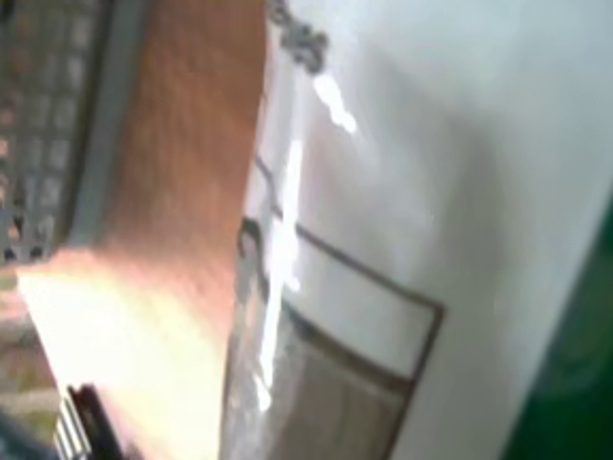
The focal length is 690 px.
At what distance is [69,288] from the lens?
73.9 centimetres

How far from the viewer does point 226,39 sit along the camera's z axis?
0.474 meters

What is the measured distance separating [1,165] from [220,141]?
0.232m

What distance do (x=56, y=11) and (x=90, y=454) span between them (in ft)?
1.196

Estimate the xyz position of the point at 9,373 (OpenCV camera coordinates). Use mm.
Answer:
(-987, 475, 2409)

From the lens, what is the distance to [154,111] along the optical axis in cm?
57.3

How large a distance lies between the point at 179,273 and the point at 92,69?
21.2 centimetres

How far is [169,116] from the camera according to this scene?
547 mm

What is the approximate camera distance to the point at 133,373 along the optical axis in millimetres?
579

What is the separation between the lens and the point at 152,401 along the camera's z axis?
54.3 centimetres

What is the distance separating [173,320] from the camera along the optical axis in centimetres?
52.1

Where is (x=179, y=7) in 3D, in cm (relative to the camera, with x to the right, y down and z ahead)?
(-10.0, -17.7, 54.4)

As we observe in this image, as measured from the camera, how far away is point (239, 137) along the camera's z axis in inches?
17.78

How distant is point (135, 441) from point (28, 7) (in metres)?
0.355

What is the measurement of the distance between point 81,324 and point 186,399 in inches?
9.70

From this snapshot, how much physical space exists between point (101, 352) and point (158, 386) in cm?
13.2

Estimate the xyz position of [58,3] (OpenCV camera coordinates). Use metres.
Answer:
(-0.201, -0.185, 0.563)

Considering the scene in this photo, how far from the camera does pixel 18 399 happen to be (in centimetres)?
234.0
